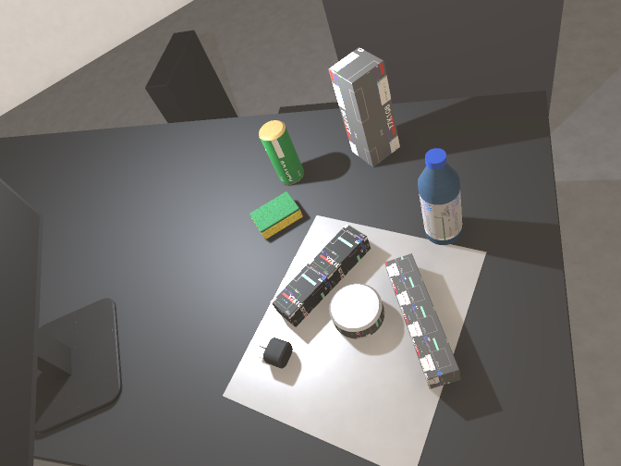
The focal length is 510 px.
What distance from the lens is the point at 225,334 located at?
0.880 meters

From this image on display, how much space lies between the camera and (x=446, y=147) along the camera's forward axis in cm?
98.7

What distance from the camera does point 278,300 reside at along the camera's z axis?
2.761 ft

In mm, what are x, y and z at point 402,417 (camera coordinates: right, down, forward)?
(130, 261, 722)

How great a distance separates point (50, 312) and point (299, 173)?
0.573m

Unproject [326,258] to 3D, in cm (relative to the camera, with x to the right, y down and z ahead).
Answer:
(2.7, 4.3, 86.4)

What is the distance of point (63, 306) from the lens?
101.8 centimetres

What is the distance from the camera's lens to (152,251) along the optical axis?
3.413ft

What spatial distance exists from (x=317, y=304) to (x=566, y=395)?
388mm

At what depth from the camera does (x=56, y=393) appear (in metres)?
0.891

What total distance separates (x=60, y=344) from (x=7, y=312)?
0.142 meters

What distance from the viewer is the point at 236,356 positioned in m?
0.849

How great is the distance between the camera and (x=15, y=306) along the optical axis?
81.8cm

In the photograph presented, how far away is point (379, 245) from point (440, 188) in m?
0.183

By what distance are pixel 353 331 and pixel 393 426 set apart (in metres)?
0.147

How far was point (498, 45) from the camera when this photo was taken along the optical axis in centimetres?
177.4

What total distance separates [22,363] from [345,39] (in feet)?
4.991

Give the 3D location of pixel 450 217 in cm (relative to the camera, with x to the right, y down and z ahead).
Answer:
(22.1, -2.4, 80.5)
